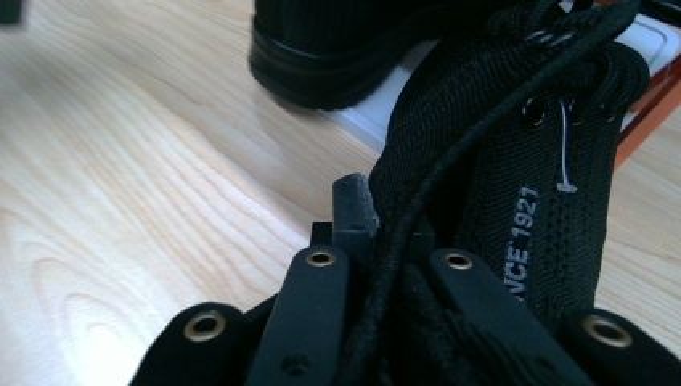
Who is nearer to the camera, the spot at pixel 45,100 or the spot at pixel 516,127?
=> spot at pixel 516,127
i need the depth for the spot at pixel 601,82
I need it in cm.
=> 10.0
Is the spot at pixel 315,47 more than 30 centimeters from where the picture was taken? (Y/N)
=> N
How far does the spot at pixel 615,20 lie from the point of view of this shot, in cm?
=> 9.3
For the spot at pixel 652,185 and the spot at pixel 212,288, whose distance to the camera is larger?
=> spot at pixel 652,185
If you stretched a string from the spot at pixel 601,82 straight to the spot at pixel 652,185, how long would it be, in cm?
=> 17.0
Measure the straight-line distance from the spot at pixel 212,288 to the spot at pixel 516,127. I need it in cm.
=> 15.5
